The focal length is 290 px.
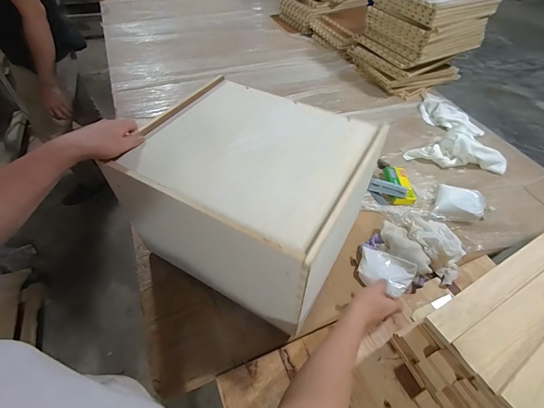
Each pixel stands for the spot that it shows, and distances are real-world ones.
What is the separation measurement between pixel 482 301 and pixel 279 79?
105.9 centimetres

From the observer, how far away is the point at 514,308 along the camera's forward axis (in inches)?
16.79

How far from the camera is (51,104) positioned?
1180 mm

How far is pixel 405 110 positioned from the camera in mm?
1090

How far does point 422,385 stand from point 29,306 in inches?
59.10

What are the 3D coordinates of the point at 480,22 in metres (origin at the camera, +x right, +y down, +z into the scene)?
(0.739, -0.645, 1.036)

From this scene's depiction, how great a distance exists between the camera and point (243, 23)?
1527 mm

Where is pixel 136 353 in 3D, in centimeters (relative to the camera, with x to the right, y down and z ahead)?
(-57.6, 63.7, 124.5)

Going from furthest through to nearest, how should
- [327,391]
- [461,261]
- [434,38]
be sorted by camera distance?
1. [434,38]
2. [461,261]
3. [327,391]

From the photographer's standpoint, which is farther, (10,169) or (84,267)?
(84,267)

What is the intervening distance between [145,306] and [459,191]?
2.668 feet

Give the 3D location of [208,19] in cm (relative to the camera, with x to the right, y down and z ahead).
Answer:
(-33.5, -97.0, 153.7)

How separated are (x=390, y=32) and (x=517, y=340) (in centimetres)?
103.2

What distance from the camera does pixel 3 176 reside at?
0.363 metres

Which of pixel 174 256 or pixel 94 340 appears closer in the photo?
pixel 174 256

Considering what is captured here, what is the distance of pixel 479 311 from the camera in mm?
422

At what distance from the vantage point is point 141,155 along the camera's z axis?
1.635ft

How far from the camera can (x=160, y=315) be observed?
0.598 m

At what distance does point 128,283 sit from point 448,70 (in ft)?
5.587

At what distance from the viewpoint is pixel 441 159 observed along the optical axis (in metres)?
0.885

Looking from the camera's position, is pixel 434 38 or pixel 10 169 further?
pixel 434 38

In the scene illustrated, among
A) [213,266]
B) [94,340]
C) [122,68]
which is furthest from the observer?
[94,340]

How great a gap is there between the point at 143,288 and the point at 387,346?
51.3 centimetres
